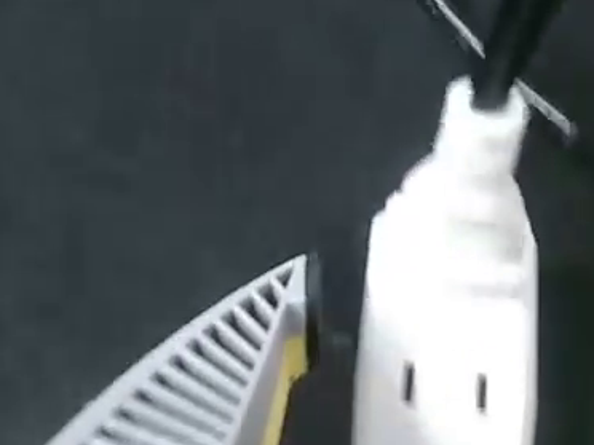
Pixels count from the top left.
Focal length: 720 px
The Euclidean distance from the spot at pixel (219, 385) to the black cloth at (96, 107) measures one hundred five millimetres.
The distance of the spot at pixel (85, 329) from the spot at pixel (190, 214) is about thirty-two millimetres.
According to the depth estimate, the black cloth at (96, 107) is one hundred eighty-two millimetres from the camera.
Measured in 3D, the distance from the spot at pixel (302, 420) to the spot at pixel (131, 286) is forty-seven millimetres.
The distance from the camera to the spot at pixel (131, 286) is one hundred sixty-two millimetres.
